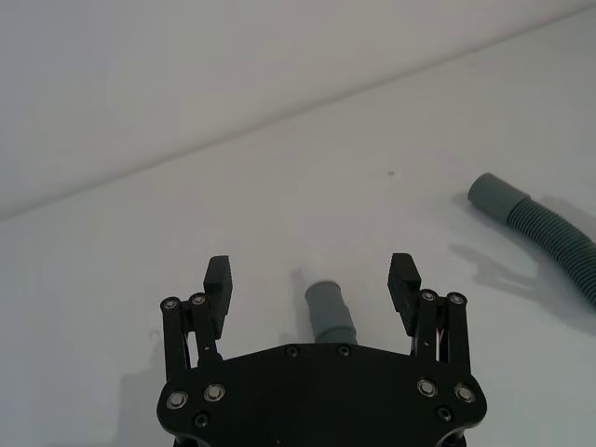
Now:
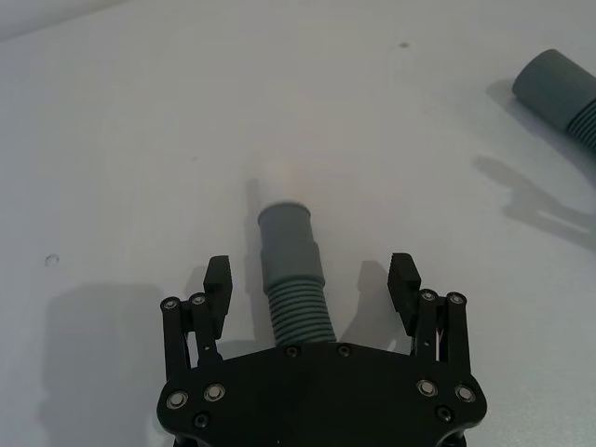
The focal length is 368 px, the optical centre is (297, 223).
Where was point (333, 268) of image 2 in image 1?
[359, 326]
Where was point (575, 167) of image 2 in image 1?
[520, 246]
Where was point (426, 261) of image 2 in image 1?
hidden
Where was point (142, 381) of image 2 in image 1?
hidden
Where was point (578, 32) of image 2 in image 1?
[508, 157]
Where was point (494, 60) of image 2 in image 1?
[454, 179]
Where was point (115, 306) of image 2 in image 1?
hidden
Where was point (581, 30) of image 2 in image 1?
[510, 155]
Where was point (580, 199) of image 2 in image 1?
[526, 268]
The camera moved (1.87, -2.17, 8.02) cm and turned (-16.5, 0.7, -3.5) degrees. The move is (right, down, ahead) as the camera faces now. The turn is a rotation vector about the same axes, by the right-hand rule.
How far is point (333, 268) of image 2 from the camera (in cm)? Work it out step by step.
Match in image 1: (359, 326)
Lens distortion: small
With the camera's turn undone = (359, 326) rotated by (16.5, -0.7, 3.5) degrees = (349, 221)
Disparity in y = 221 - 268 = -47 px
Pixels from centre = 221 - 223 = -2 px
Depth = (focal length * move down - pixels from centre * move ahead) / disparity = (368 * (-2.17) - (-2) * 8.02) / (-47) = (-798.56 - (-16.04)) / (-47) = -782.52 / (-47) = 16.6 cm
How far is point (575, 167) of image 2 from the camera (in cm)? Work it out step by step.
Match in image 1: (520, 246)
Lens distortion: small
With the camera's turn undone = (520, 246) rotated by (16.5, -0.7, 3.5) degrees = (519, 153)
Disparity in x = 519 - 575 = -56 px
Pixels from centre = 519 - 297 = 222 px
Depth = (focal length * move right - pixels from centre * move ahead) / disparity = (368 * 1.87 - 222 * 8.02) / (-56) = (688.16 - 1780.44) / (-56) = -1092.28 / (-56) = 19.5 cm
